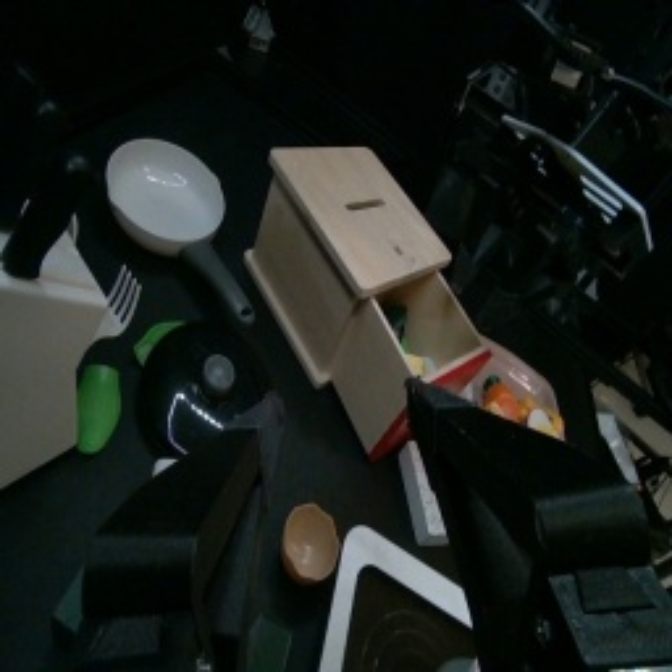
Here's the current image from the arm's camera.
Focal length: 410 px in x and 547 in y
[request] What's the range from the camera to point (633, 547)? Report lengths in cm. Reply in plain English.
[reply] Point (633, 547) sits 7.2 centimetres from the camera.
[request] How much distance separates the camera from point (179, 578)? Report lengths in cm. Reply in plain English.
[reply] The z-distance from the camera to point (179, 578) is 6.9 centimetres.
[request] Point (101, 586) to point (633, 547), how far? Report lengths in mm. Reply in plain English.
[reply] The Euclidean distance from point (101, 586) to point (633, 547) measures 92 millimetres.
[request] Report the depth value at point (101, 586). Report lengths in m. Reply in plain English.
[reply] Along the camera's viewing axis, point (101, 586) is 0.069 metres out.
